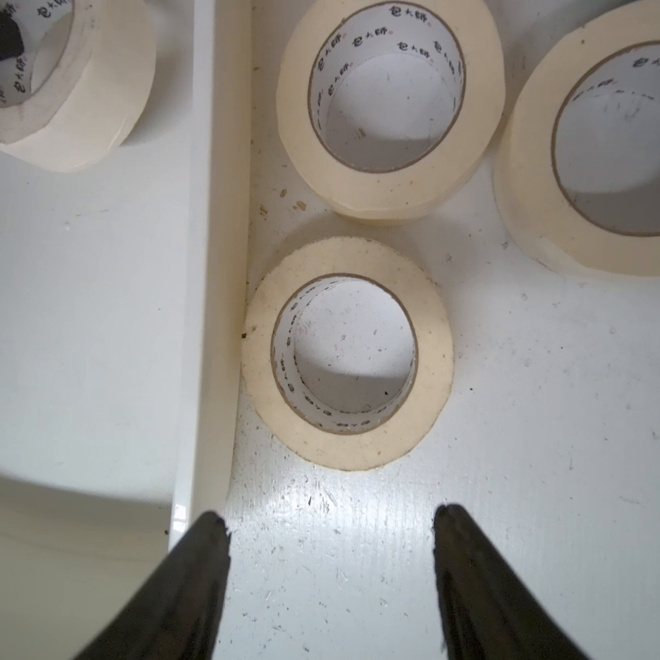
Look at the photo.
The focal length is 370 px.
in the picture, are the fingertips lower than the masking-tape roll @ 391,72 Yes
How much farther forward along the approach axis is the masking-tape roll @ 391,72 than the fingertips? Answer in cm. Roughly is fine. About 20 centimetres
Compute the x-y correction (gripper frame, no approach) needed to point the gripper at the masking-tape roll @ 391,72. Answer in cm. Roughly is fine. Right 4 centimetres and up 12 centimetres
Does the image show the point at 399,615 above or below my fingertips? Below
